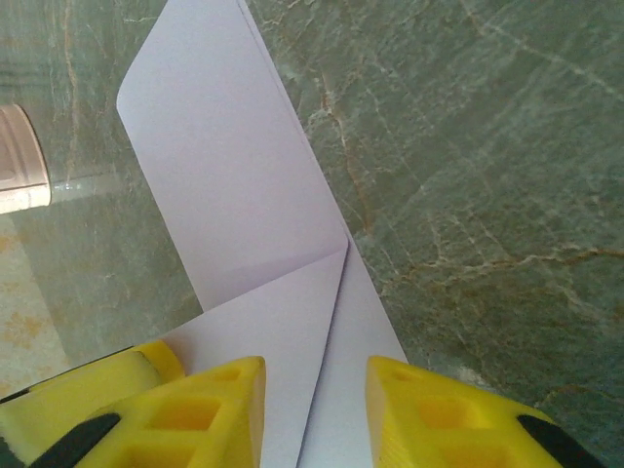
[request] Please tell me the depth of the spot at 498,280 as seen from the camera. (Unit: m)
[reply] 0.080
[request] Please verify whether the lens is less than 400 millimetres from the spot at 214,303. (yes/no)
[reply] Yes
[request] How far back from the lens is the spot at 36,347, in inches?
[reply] 22.6
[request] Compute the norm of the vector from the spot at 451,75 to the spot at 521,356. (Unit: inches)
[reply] 2.4
